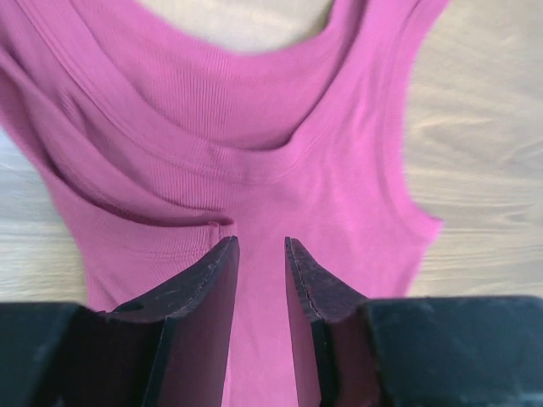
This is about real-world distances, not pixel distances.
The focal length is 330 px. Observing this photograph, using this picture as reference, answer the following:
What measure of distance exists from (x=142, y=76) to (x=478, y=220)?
0.33 metres

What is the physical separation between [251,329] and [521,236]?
33.8 cm

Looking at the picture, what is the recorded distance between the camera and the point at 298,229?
0.24 m

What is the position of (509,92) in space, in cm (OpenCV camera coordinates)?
(22.3, -10.9, 31.0)

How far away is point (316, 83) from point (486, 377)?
21.2cm

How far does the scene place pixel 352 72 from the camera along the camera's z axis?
22.8 centimetres

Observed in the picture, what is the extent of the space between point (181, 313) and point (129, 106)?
0.14 metres

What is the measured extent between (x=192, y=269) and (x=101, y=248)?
0.348 feet

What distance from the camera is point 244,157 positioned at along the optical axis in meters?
0.21

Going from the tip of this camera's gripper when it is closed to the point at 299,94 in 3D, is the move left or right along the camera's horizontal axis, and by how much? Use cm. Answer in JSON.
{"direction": "right", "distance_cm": 2.3}

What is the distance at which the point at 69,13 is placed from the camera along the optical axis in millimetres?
152

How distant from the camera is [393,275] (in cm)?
29.5

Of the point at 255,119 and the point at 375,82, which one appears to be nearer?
the point at 255,119

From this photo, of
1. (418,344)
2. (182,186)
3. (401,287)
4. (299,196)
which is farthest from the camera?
(401,287)

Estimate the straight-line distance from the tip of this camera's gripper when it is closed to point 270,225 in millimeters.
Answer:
78

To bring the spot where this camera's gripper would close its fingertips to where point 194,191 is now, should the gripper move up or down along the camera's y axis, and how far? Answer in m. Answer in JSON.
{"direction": "up", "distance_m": 0.026}

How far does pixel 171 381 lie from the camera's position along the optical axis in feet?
0.20

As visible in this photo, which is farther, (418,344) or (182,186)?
(182,186)

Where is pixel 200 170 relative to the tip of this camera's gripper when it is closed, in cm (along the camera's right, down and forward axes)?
(-3.8, -3.8, 4.7)

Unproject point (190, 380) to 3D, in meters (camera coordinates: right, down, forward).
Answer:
(-0.017, 0.035, 0.068)

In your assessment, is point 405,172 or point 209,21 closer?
point 209,21

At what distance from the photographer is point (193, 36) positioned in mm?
178

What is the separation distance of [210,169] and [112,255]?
74 millimetres

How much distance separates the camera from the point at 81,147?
16.7 cm

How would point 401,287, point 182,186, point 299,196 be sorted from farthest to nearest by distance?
point 401,287 > point 299,196 > point 182,186

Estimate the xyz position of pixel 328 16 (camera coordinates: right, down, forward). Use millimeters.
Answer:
(35, -123, 211)

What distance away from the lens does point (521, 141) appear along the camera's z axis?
0.34 m
